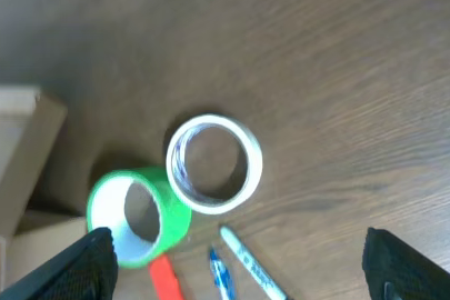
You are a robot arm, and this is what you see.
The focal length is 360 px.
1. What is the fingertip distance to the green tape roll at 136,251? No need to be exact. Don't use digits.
Two hundred ninety-eight millimetres.
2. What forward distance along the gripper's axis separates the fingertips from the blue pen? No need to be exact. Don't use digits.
One hundred seventy-nine millimetres.
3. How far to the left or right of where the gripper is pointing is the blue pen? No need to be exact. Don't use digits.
Left by twenty-one millimetres.
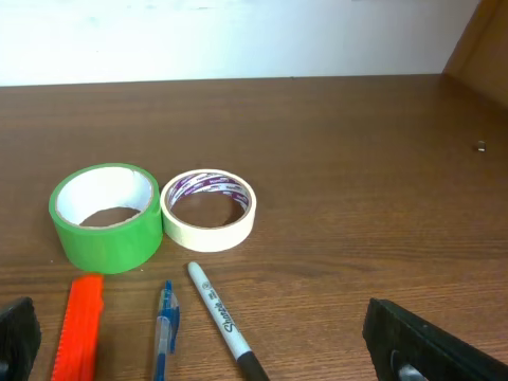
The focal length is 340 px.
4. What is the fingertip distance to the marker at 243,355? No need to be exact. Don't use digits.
One hundred fifty-two millimetres.
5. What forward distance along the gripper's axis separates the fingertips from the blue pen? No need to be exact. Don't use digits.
One hundred twenty-three millimetres.
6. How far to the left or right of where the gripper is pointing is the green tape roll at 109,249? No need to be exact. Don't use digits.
Left by seventy-four millimetres.
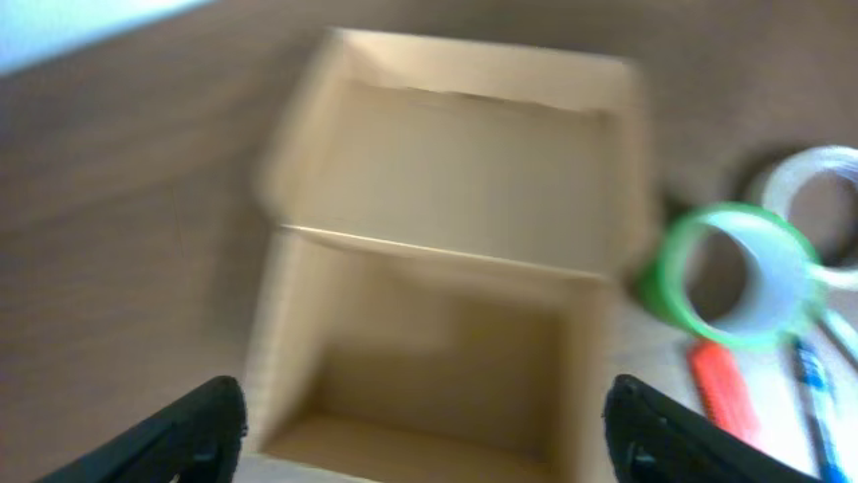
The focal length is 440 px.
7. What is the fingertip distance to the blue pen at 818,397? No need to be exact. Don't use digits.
Three hundred fifty-one millimetres.
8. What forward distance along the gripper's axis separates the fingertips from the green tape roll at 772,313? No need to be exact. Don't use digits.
One hundred sixty-three millimetres.
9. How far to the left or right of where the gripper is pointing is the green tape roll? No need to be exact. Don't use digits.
Right by two hundred twenty-five millimetres.
